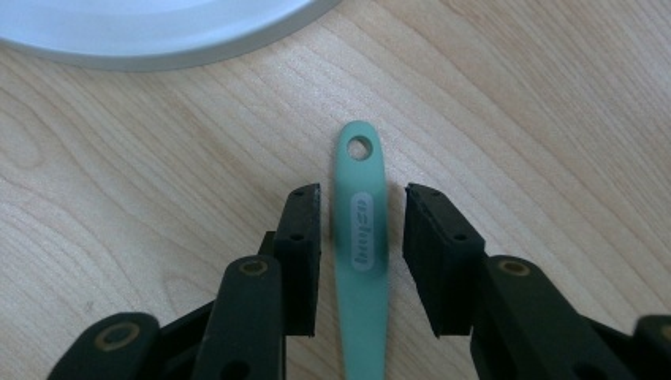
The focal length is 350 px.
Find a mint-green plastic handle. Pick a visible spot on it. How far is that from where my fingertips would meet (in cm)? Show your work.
Where the fingertips would meet: at (362, 209), depth ~ 11.2 cm
Mint-green plastic handle: at (360, 209), depth ~ 10.9 cm
Ahead = object depth - fingertip depth = 10.9 - 11.2 = -0.3 cm
Right of the fingertips ~ -0.1 cm
Down from the fingertips ~ 0.0 cm
Distance = sqrt(ahead**2 + right**2 + down**2) = sqrt((-0.3)**2 + (-0.1)**2 + 0.0**2) = 0.3 cm
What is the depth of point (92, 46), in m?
0.098
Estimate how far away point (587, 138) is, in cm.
11.9
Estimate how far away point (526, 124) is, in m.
0.118
